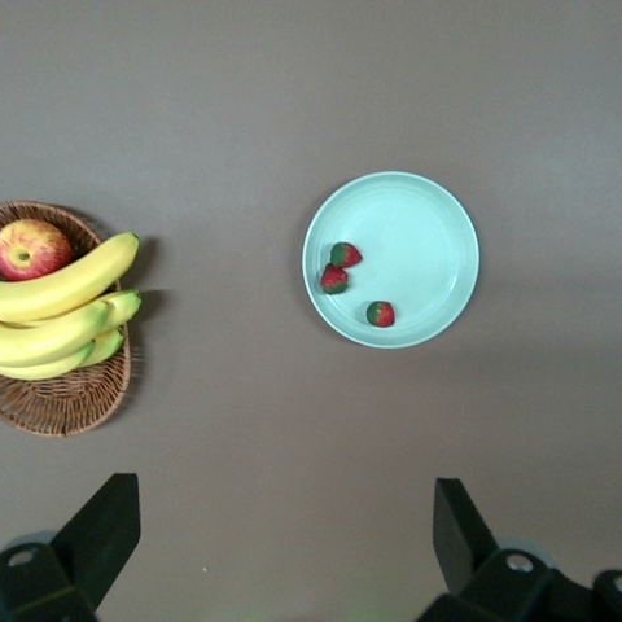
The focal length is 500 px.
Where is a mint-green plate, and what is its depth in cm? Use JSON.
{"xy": [411, 230], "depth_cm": 57.9}
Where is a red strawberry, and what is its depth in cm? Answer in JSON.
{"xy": [333, 279], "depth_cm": 56.8}
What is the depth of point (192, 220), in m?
0.587
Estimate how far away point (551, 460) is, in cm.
63.2
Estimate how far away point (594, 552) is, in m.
0.652
